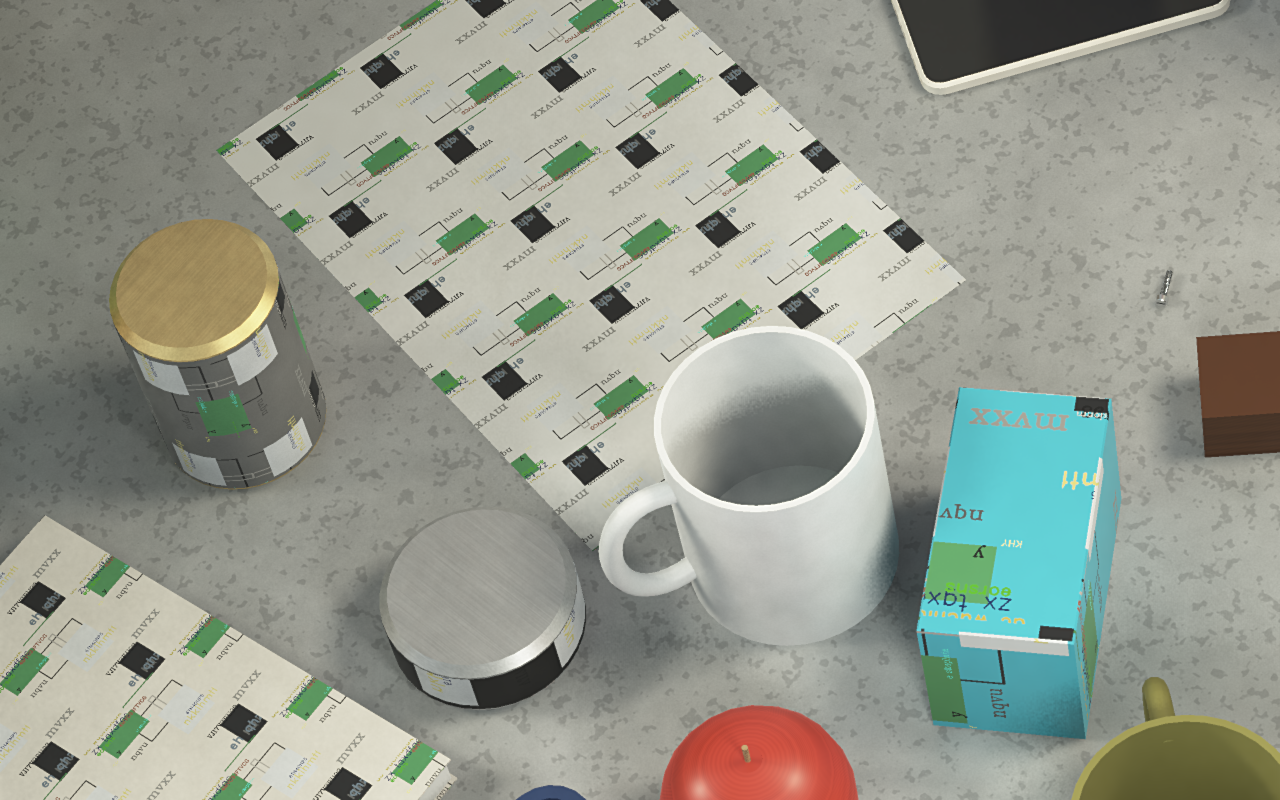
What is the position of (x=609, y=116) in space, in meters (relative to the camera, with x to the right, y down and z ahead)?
(-0.014, -0.131, 2.045)

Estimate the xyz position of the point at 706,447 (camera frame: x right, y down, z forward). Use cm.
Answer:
(2.8, 2.0, 188.2)

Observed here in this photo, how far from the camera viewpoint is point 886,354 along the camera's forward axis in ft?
6.396

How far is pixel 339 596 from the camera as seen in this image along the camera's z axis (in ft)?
6.301

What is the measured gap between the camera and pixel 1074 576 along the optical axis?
1.781 metres

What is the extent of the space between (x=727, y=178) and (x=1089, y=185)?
16.5 cm

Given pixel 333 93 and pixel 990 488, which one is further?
pixel 333 93

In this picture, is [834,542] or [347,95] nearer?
[834,542]

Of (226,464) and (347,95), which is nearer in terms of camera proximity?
(226,464)

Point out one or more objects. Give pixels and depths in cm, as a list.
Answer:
- bolt (1163, 297): 193.8 cm
- can (218, 353): 187.0 cm

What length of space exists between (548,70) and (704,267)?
0.141 m

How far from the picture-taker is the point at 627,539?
1916 mm

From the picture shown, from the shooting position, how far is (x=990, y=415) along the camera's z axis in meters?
1.829

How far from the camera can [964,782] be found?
5.991ft

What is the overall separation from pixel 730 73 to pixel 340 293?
0.209 metres

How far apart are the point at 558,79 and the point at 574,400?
0.181 m

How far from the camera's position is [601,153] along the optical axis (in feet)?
6.672

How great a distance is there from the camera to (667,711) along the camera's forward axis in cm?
186.5
